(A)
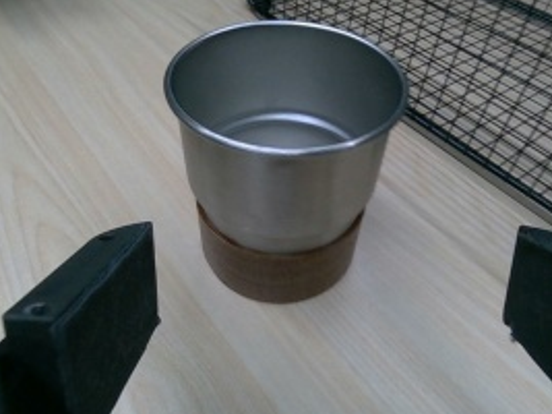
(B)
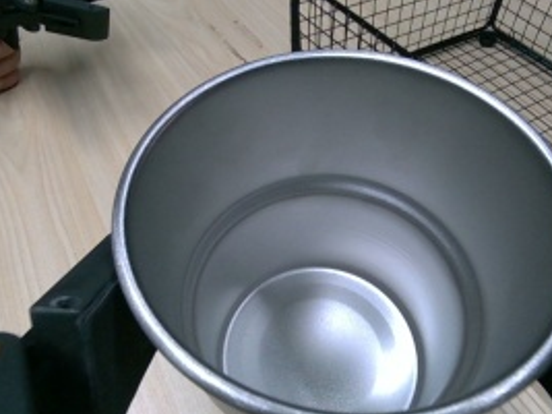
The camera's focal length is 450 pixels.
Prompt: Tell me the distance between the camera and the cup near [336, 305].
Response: 12.7 cm

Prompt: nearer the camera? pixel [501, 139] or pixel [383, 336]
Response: pixel [501, 139]

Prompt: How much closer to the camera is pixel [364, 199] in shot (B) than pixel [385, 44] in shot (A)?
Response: 22.1 cm

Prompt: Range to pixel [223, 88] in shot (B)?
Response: 8.5 cm

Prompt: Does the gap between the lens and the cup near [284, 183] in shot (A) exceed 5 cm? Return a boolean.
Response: true

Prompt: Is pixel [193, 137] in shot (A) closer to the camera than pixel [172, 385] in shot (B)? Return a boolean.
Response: true

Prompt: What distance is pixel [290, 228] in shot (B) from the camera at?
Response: 12.0 cm

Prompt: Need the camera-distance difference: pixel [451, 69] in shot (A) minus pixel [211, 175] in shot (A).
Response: 17.7 cm

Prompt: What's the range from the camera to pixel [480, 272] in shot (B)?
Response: 9.0 cm

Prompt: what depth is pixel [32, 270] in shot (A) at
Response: 19.1 cm

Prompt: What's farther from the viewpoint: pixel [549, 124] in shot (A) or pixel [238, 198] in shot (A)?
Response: pixel [549, 124] in shot (A)

